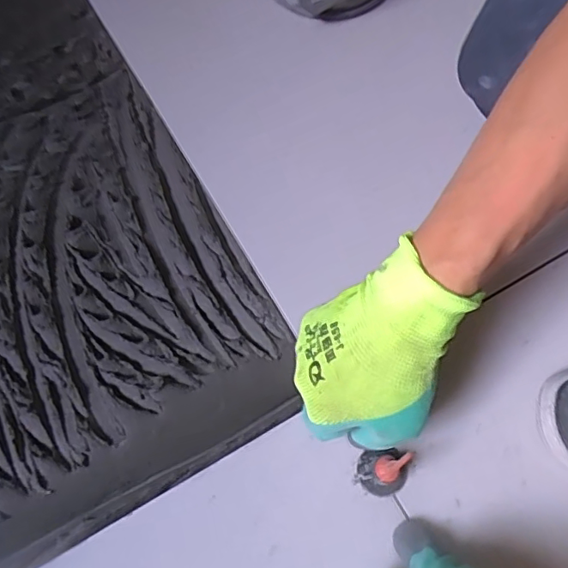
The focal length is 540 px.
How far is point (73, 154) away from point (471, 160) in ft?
1.117

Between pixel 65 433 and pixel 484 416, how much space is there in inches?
12.02

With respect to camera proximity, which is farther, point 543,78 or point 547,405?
point 547,405

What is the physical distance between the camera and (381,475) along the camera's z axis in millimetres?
360

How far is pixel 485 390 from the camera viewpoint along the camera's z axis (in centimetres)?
40.5

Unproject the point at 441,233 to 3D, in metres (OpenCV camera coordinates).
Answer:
(0.084, -0.027, 0.287)

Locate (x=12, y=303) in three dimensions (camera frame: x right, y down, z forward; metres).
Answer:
(-0.212, 0.015, 0.420)

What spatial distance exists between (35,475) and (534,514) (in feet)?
1.140

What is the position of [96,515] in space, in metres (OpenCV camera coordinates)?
(-0.134, 0.165, 0.383)

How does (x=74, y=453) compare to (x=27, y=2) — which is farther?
(x=27, y=2)

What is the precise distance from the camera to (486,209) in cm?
27.7

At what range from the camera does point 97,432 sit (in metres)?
0.386

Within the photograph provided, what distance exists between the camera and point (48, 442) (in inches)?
15.07

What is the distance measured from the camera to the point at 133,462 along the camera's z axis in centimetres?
38.9

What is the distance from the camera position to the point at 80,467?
378 millimetres

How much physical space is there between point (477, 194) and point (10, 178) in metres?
0.383

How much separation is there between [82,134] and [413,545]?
16.52 inches

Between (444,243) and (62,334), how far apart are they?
0.292 m

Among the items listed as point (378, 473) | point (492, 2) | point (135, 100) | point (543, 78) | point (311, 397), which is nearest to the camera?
point (543, 78)

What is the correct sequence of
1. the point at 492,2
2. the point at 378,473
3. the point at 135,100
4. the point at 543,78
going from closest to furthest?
the point at 543,78
the point at 378,473
the point at 492,2
the point at 135,100

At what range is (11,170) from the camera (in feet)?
1.521

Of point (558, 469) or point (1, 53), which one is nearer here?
point (558, 469)

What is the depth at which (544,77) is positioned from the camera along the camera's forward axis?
0.859 feet
